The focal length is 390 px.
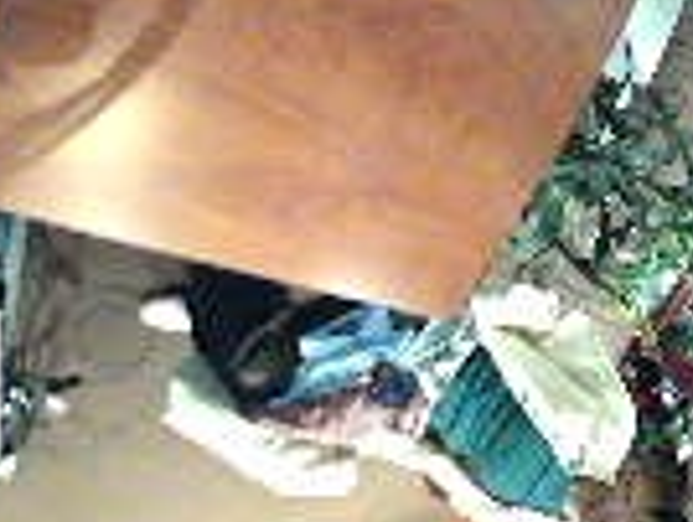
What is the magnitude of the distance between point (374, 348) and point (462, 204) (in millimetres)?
334

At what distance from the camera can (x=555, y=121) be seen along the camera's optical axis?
400mm

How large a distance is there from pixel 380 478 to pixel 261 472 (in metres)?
2.300

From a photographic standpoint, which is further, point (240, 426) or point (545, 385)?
point (545, 385)

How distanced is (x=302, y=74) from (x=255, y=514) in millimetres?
2415

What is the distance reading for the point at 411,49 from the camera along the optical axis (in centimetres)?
27.7

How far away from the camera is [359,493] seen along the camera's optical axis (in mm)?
2497

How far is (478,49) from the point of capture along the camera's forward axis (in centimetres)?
30.5

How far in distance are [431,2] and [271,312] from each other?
1.785ft

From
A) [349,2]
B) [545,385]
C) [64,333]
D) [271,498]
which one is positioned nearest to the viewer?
[349,2]

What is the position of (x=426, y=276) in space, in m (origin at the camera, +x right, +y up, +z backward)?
(0.088, -0.016, -0.419)

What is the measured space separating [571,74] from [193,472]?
1897 millimetres

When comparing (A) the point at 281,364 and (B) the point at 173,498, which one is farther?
(B) the point at 173,498

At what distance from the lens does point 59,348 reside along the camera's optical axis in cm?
97.9

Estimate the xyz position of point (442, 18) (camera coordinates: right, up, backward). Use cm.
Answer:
(7.5, 19.3, -27.5)

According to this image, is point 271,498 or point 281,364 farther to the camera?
point 271,498

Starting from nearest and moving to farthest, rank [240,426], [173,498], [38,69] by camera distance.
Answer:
[38,69] → [240,426] → [173,498]

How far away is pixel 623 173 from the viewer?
2.026 ft

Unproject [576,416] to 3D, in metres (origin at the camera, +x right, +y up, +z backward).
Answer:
(0.477, -0.314, -0.689)

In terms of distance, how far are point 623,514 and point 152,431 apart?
1.504m

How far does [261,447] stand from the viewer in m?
0.581

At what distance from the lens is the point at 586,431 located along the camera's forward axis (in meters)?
0.678

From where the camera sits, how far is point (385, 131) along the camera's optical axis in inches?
11.97
